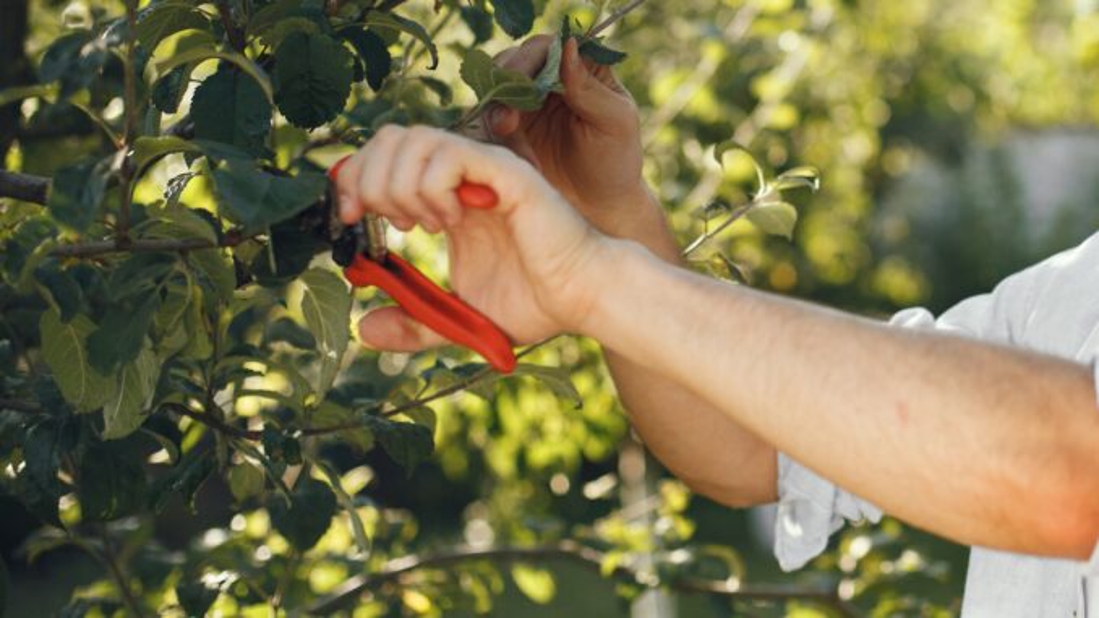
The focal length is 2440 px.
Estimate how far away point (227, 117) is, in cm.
134.1
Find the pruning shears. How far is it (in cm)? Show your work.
Pixel: (415, 284)
Edges: (328, 175), (514, 360)
Size in the image = √((514 − 328)² + (360 − 175)²) = 262 px
Real size ≈ 14.0 cm
Distance = focal length × real size / size in the image = 2440 × 14.0 / 262 = 130.4 cm
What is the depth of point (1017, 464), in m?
1.194
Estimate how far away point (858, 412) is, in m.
1.201
